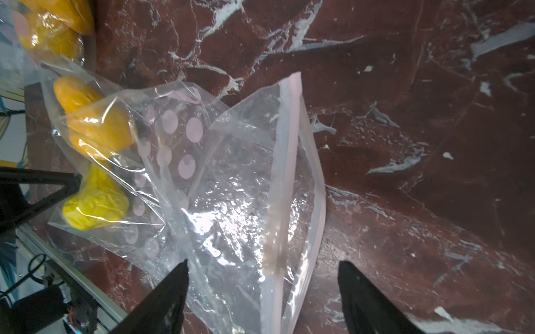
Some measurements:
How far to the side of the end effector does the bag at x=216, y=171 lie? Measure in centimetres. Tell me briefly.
Should be 5.1 cm to the left.
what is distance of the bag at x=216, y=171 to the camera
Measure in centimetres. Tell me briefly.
Around 20.1 cm.
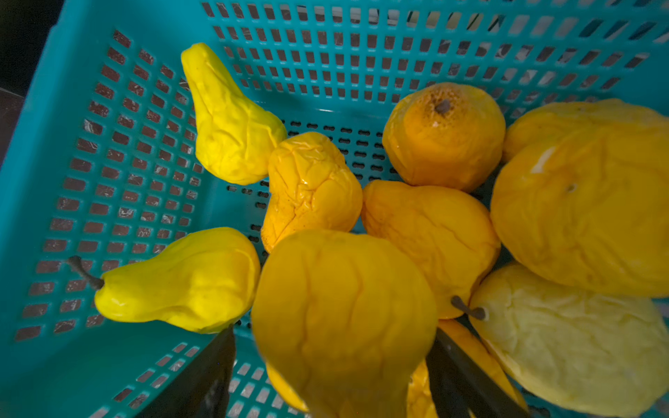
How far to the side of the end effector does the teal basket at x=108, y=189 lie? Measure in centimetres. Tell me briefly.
Should be 14.2 cm to the left.
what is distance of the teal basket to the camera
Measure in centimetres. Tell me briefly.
Around 15.0 cm.
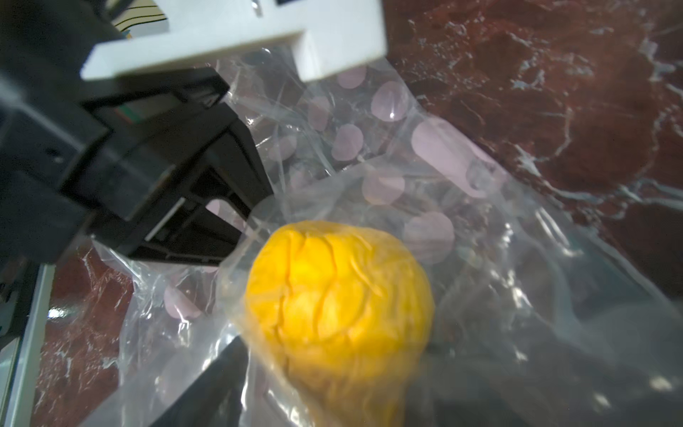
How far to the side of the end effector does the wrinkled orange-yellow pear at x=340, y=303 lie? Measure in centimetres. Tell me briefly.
Should be 0.1 cm to the right.
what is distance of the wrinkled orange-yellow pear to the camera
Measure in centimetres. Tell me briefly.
Around 7.4 cm.
